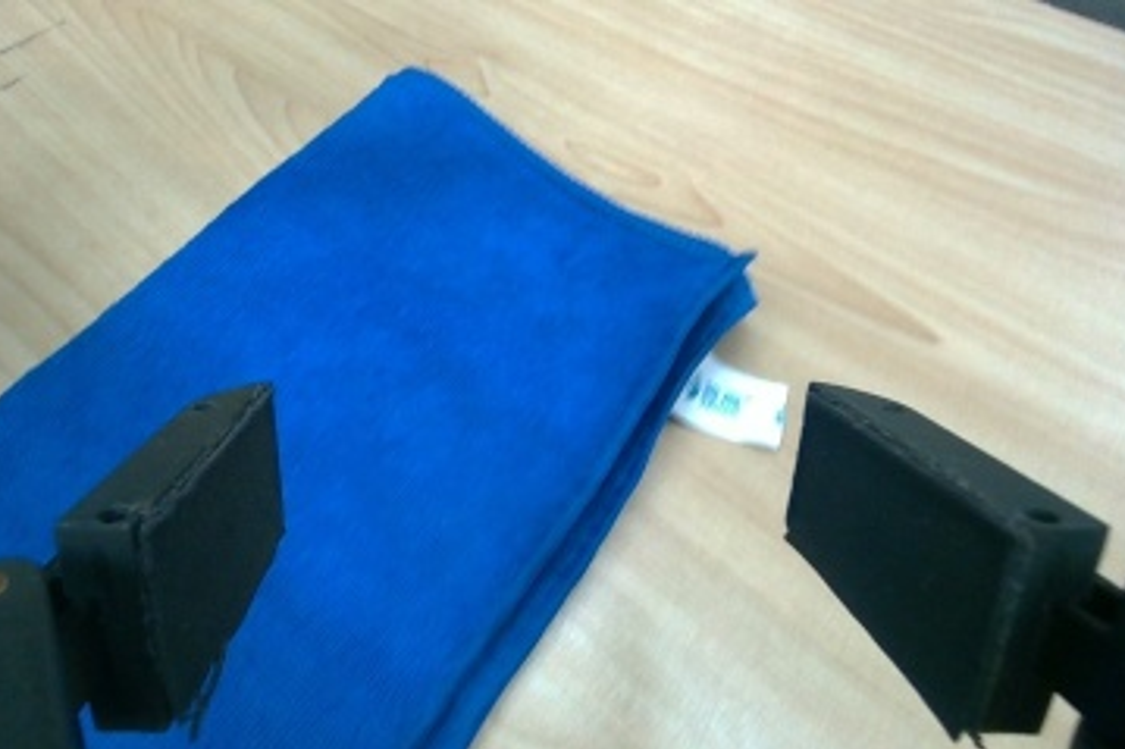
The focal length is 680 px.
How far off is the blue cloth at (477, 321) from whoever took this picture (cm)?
That's 20.1 centimetres.
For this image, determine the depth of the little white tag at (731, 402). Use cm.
Its depth is about 19.0 centimetres.
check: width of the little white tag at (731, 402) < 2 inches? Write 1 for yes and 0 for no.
1
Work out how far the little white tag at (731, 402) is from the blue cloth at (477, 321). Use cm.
7.5 centimetres or so.
